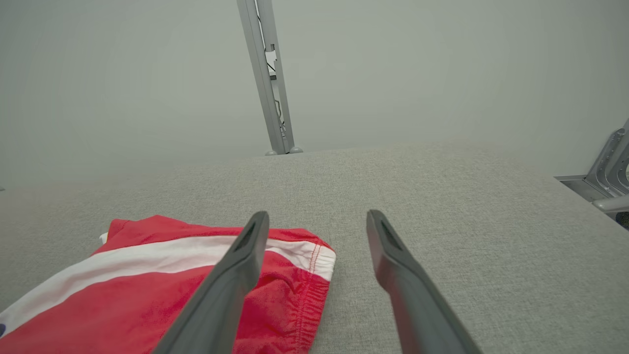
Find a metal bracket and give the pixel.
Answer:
(601,174)

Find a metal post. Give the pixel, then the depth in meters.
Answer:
(267,79), 0.604 meters

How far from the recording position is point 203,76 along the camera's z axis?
0.59 metres

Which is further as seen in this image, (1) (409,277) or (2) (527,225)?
(2) (527,225)

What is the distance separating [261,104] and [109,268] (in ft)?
1.81

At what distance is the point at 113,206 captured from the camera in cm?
31.6

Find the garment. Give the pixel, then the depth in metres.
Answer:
(147, 290), 0.151 metres

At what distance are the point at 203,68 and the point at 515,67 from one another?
0.77 m

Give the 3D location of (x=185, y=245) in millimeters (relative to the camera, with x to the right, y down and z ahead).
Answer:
(-92, 36, 172)

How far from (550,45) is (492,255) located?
67.5 centimetres

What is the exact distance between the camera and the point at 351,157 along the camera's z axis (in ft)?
1.25

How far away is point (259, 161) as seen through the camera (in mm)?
395

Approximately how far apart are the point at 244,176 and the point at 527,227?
33.6cm

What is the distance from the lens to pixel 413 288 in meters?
0.07

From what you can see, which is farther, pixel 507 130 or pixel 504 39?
pixel 507 130

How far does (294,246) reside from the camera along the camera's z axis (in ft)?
0.59

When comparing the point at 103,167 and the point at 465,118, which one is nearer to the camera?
the point at 465,118

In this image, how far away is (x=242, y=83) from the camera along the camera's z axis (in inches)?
23.78

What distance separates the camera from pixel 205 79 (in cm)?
59.7

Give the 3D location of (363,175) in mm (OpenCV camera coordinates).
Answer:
(66, -26, 325)
